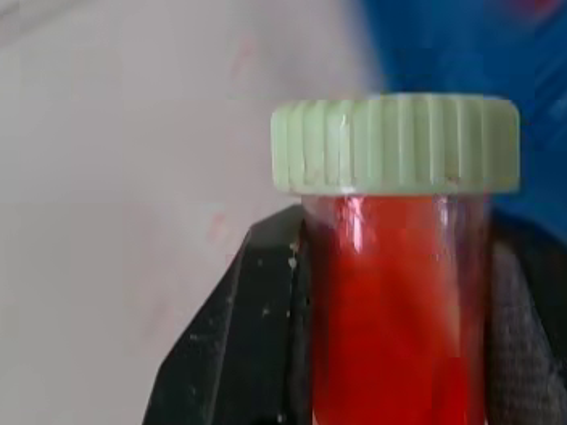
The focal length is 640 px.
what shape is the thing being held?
it's a cylinder with a wider round cap on top.
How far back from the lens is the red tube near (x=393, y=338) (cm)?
Estimated at 8.1 cm.
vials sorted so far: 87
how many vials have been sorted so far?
87 vials
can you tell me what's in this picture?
a black gripper is holding a clear container with something red inside and a pale green ridged cap, over a whitish surface with a blurry blue area behind.
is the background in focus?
no, the background is quite blurry.
